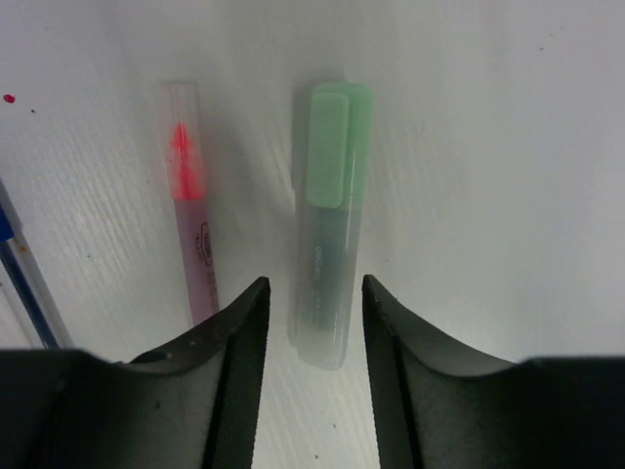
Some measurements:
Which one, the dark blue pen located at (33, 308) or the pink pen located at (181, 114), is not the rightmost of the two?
the dark blue pen
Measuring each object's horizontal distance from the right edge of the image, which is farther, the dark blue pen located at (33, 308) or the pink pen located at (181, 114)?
the dark blue pen
